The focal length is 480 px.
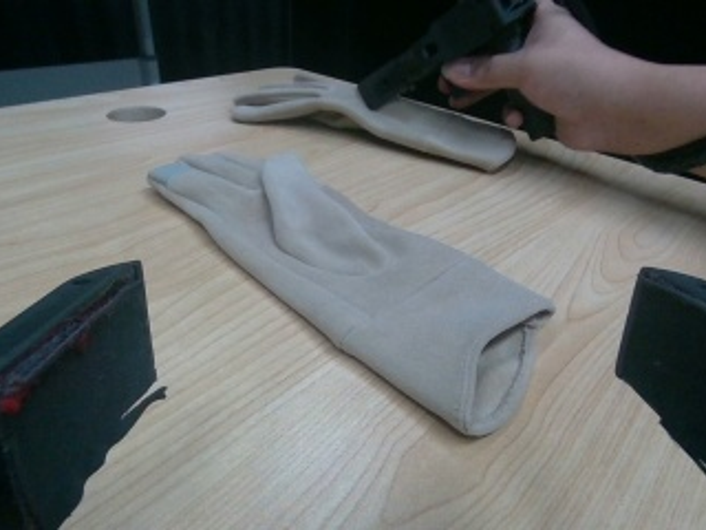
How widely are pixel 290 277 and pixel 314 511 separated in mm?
114

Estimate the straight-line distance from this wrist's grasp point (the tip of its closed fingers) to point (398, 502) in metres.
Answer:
0.066

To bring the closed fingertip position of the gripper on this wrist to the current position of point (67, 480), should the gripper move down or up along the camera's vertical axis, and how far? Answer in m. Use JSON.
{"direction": "down", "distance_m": 0.021}

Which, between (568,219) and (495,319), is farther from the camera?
(568,219)

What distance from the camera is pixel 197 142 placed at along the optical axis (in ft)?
1.218

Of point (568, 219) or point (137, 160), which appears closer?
point (568, 219)

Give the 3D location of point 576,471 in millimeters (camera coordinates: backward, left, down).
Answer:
(-152, -70, 65)

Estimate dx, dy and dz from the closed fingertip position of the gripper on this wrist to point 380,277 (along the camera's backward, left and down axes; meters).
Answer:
(-0.121, -0.007, -0.002)

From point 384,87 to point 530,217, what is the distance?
15.9cm

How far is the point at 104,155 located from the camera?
1.109 feet

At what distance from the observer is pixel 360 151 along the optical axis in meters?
0.373

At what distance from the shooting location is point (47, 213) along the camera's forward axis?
26.4 centimetres

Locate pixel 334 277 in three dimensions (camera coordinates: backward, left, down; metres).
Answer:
(-0.232, 0.009, 0.006)

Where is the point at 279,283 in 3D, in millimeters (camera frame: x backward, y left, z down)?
(-223, 35, 9)

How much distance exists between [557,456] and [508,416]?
1.9cm

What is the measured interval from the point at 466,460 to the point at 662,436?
72 millimetres

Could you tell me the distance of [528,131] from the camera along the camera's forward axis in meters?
0.360

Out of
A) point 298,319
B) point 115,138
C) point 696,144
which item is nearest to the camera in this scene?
point 298,319

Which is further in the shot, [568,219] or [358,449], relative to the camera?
[568,219]

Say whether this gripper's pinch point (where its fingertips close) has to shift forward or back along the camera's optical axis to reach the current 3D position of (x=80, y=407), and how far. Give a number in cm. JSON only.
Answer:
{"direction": "back", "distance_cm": 4.9}

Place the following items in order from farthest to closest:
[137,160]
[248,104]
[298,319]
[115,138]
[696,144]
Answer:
1. [248,104]
2. [115,138]
3. [137,160]
4. [696,144]
5. [298,319]

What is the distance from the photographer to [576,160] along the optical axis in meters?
0.390

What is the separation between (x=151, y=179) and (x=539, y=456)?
0.806 ft

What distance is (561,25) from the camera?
1.035ft

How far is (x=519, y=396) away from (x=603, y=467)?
0.109 ft

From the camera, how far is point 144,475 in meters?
0.138

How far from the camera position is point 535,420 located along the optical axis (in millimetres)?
168
